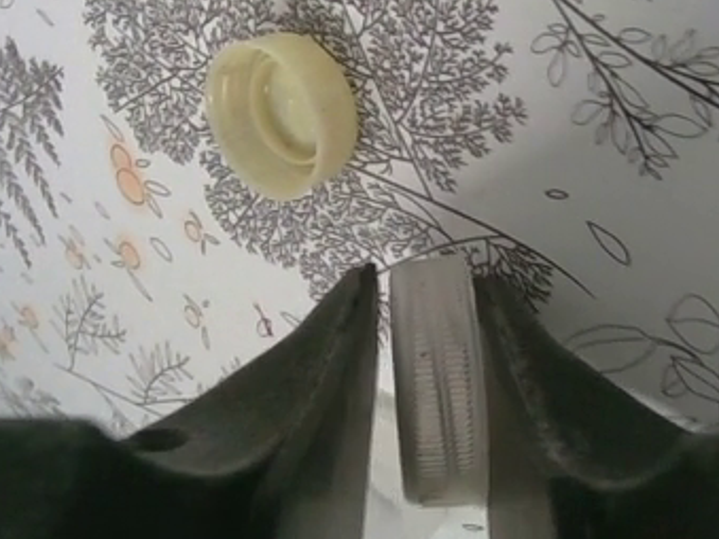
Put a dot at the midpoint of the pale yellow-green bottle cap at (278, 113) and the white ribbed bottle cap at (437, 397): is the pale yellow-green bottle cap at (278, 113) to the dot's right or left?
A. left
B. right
A.
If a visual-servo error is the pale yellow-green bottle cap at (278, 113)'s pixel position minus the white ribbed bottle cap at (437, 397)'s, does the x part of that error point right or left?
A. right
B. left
B.
